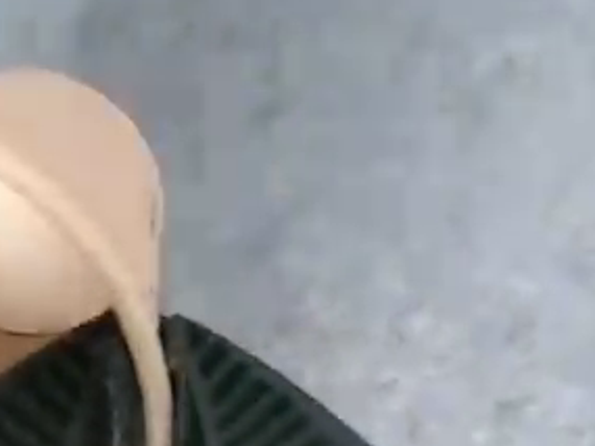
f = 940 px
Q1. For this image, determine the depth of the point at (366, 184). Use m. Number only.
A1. 0.296

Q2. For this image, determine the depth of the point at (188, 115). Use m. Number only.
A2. 0.277

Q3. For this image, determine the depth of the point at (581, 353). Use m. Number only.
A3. 0.323

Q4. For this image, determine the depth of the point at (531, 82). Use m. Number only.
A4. 0.312

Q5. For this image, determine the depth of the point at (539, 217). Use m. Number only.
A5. 0.315

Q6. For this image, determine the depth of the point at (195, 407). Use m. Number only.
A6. 0.112

